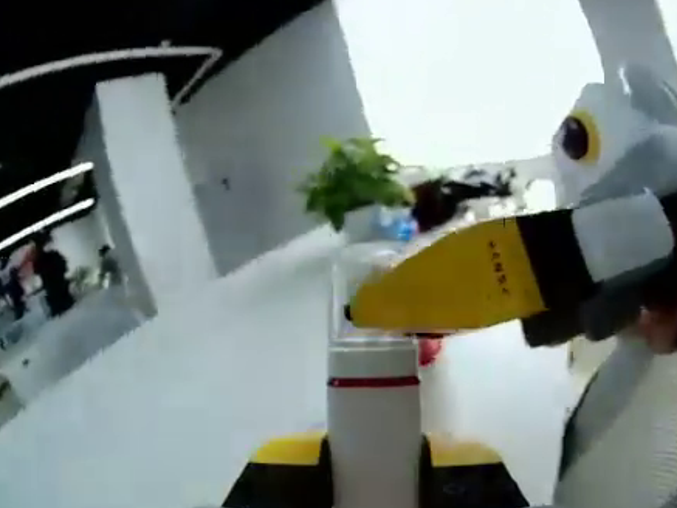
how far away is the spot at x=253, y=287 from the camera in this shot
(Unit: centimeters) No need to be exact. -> The depth is 98 cm.
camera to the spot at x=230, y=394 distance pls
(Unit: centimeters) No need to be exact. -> Looks like 46 cm.
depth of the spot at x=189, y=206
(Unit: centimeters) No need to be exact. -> 270 cm, roughly.
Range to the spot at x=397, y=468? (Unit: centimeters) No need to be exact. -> The spot at x=397, y=468 sits about 8 cm away.
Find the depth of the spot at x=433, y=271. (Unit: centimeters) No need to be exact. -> Roughly 7 cm from the viewpoint.
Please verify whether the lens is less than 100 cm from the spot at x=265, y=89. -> No.
